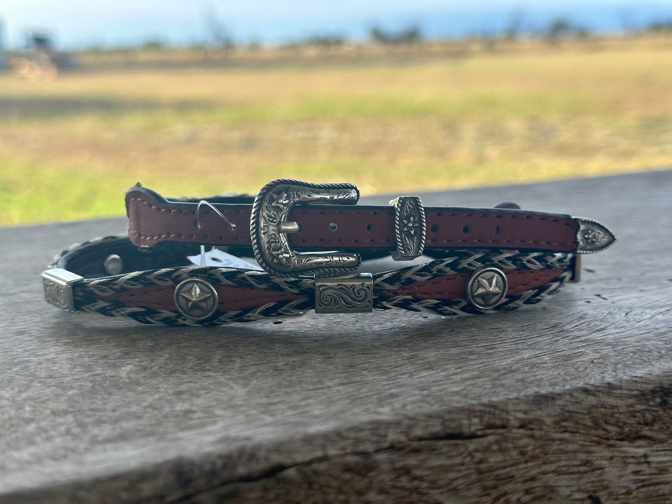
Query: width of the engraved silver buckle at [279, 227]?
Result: 3.0 centimetres
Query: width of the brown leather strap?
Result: 1.4 centimetres
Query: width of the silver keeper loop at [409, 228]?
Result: 1.1 centimetres
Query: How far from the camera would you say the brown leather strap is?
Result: 33.6 centimetres
